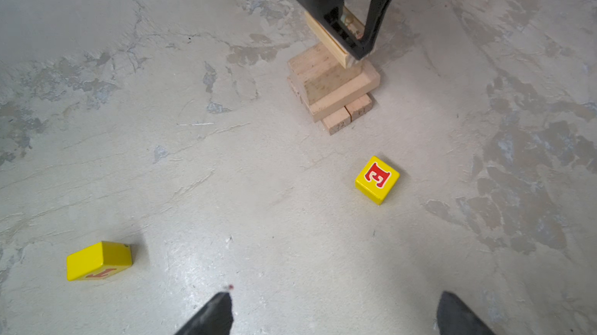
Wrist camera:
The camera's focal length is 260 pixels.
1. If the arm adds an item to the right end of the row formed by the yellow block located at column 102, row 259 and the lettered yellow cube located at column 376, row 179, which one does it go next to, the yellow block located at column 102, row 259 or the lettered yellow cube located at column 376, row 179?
the lettered yellow cube
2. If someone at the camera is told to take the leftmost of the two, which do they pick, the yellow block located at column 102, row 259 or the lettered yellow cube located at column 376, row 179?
the yellow block
